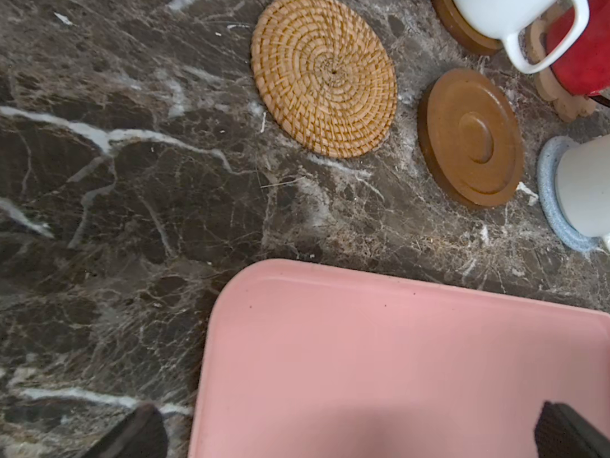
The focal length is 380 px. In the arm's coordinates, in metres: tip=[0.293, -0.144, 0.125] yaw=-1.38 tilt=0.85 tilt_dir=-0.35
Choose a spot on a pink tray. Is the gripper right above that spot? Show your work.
Pink tray: at (376, 385)
Going straight down, the gripper lands at: (231, 372)
Gap right in the image ≈ 0.088 m
Gap up in the image ≈ -0.014 m
Image right, in the arm's axes = (cos(yaw), sin(yaw)) = (cos(-1.38), sin(-1.38)) = (0.190, -0.982)
Image up, in the arm's axes = (-sin(yaw), cos(yaw)) = (0.982, 0.190)
Move = gap right × image right + gap up × image up = 0.088 × (0.190, -0.982) + (-0.014) × (0.982, 0.190) = (0.003, -0.089) m
Goal = tip + move = (0.293, -0.144) + (0.003, -0.089) = (0.296, -0.233) m
Length of the move = √(0.003² + (-0.089)²) = 0.089 m
Lined up (within 0.02 m)? 0.089 ≥ 0.02, so no
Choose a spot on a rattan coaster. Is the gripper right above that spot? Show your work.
Rattan coaster: at (320, 61)
Going straight down, the gripper lands at: (231, 372)
Gap right in the image ≈ 0.043 m
Gap up in the image ≈ 0.177 m
Image right, in the arm's axes = (cos(yaw), sin(yaw)) = (cos(-1.38), sin(-1.38)) = (0.190, -0.982)
Image up, in the arm's axes = (-sin(yaw), cos(yaw)) = (0.982, 0.190)
Move = gap right × image right + gap up × image up = 0.043 × (0.190, -0.982) + 0.177 × (0.982, 0.190) = (0.182, -0.009) m
Goal = tip + move = (0.293, -0.144) + (0.182, -0.009) = (0.475, -0.153) m
Length of the move = √(0.182² + (-0.009)²) = 0.182 m
Lined up (within 0.02 m)? 0.182 ≥ 0.02, so no
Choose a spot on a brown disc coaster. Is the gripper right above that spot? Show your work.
Brown disc coaster: at (469, 126)
Going straight down, the gripper lands at: (231, 372)
Gap right in the image ≈ 0.179 m
Gap up in the image ≈ 0.165 m
Image right, in the arm's axes = (cos(yaw), sin(yaw)) = (cos(-1.38), sin(-1.38)) = (0.190, -0.982)
Image up, in the arm's axes = (-sin(yaw), cos(yaw)) = (0.982, 0.190)
Move = gap right × image right + gap up × image up = 0.179 × (0.190, -0.982) + 0.165 × (0.982, 0.190) = (0.196, -0.144) m
Goal = tip + move = (0.293, -0.144) + (0.196, -0.144) = (0.489, -0.288) m
Length of the move = √(0.196² + (-0.144)²) = 0.243 m
Lined up (within 0.02 m)? 0.243 ≥ 0.02, so no
